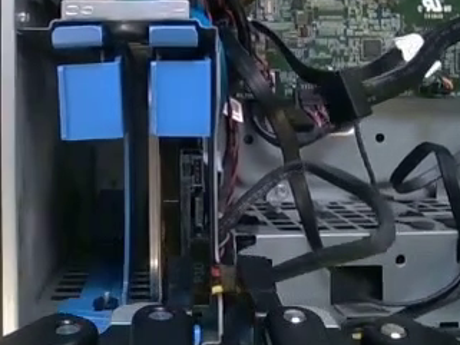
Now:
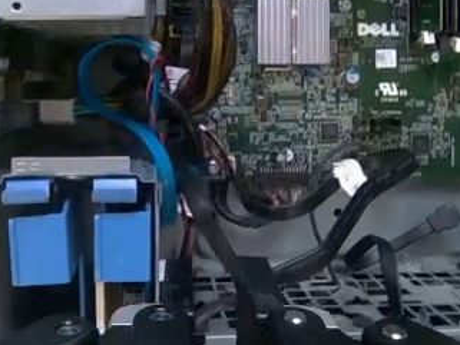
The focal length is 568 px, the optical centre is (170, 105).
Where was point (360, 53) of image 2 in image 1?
out of view
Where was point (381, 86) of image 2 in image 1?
[425, 2]
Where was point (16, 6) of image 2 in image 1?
out of view
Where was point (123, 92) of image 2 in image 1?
out of view
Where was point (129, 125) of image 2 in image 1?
hidden
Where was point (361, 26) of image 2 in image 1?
out of view
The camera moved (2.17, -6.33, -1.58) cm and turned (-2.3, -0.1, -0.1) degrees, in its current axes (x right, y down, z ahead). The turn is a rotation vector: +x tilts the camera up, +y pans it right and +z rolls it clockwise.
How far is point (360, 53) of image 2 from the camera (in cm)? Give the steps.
Match in image 1: out of view, so can't triangulate
Depth by eye ~ 34.7 cm
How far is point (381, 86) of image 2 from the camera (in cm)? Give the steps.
Match in image 1: (425, 2)
Lens distortion: small
Corrected for the turn = (425, 2) rotated by (2.3, 0.1, 0.1) degrees = (428, -21)
Disparity in y = -21 - 86 = -107 px
Pixels from centre = -21 - 105 = -126 px
Depth = (focal length * move down - pixels from centre * move ahead) / disparity = (568 * (-6.33) - (-126) * (-1.58)) / (-107) = (-3595.44 - 199.08) / (-107) = -3794.52 / (-107) = 35.5 cm
